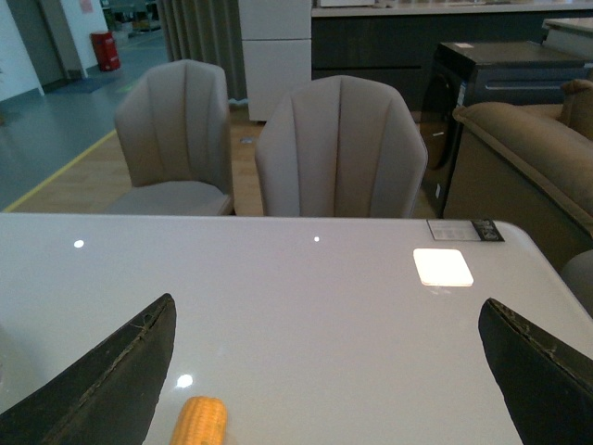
**Question:** Tell me the sideways distance I'd have to cover to line up with the corn. [mm] Number only. Count left as positive.
**Answer:** +106

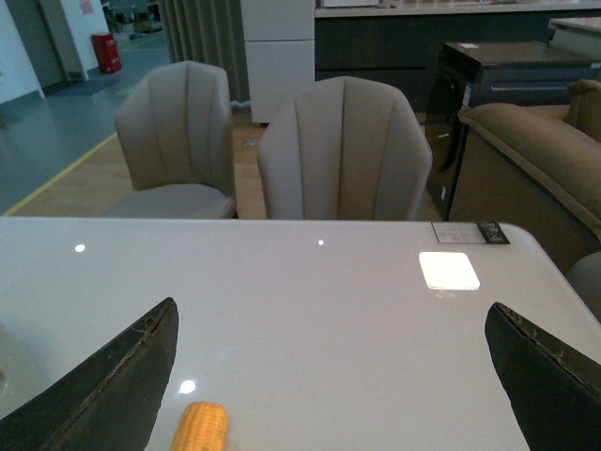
**Question:** Tell me the sideways distance I'd have to cover to line up with the corn. [mm] Number only. Positive means left.
**Answer:** +107

